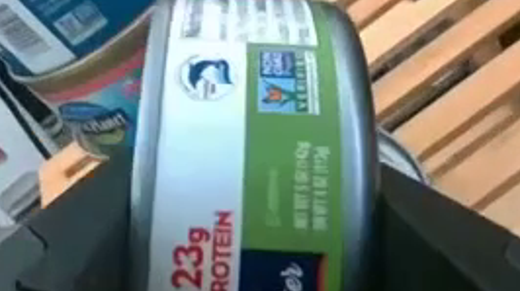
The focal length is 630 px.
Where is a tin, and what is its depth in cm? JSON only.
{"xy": [255, 176], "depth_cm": 8.3}
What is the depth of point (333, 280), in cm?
8.2
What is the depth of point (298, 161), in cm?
8.4
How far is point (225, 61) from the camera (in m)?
0.091
